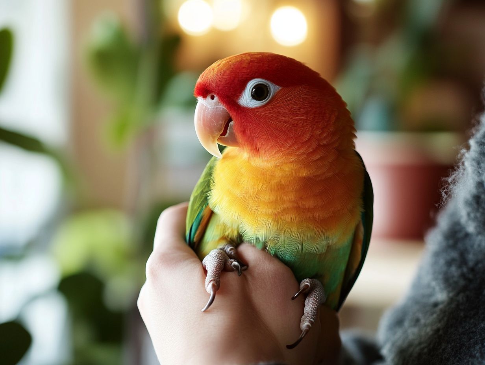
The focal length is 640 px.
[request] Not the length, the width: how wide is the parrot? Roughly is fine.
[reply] 0.08 m
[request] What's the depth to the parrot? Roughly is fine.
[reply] 0.28 m
